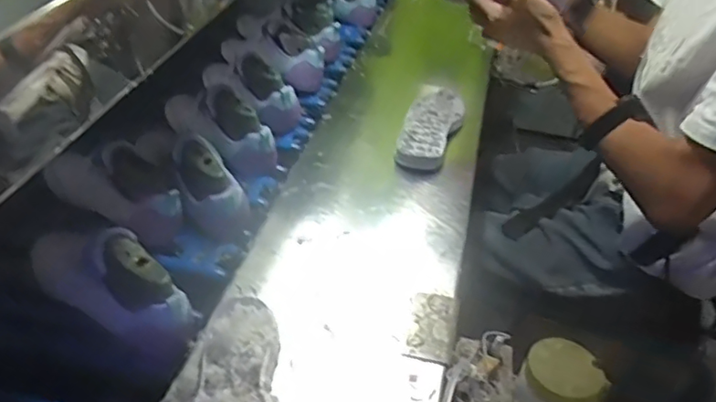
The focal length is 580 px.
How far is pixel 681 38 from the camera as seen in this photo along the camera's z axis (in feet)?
2.14

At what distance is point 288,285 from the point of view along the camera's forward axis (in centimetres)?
62.6

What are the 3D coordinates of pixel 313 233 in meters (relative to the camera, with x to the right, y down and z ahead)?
(-0.053, 0.039, 0.689)

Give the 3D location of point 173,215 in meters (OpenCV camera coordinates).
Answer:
(-0.218, 0.017, 0.686)

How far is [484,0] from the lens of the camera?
72.6cm

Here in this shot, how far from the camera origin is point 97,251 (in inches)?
22.68

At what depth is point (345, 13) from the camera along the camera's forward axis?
119.0 cm

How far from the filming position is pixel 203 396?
0.50m

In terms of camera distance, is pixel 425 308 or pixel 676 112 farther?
pixel 676 112

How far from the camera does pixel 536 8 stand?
673mm

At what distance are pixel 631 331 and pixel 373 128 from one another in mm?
510

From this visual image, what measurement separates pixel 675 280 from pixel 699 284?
2.9 centimetres

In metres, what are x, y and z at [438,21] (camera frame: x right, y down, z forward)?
(0.171, -0.380, 1.224)

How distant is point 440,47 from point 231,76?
0.54 metres

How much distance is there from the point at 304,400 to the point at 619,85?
810 millimetres

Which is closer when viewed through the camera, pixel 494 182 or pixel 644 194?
pixel 644 194

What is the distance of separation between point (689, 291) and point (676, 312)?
0.191 ft

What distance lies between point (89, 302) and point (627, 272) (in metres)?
0.67

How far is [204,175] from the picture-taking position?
2.286ft

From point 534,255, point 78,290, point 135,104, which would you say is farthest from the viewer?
point 135,104

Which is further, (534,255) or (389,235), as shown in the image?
(534,255)

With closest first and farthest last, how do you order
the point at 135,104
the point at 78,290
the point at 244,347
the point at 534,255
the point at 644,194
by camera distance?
the point at 244,347, the point at 78,290, the point at 644,194, the point at 534,255, the point at 135,104

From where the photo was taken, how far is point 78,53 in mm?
995
